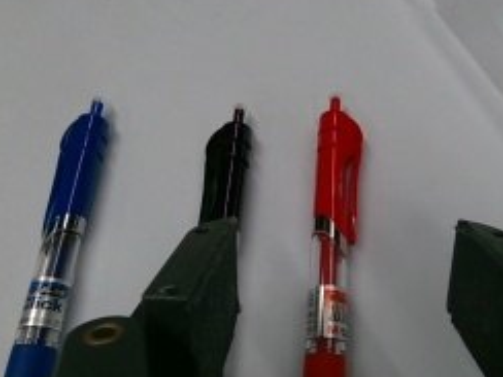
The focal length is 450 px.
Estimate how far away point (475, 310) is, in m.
0.09
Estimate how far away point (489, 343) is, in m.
0.08
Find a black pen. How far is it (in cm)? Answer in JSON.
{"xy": [223, 174], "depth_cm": 15.5}
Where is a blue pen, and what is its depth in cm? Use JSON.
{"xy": [64, 227], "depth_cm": 14.8}
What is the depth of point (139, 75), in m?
0.19
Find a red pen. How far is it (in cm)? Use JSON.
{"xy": [328, 268], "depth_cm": 13.6}
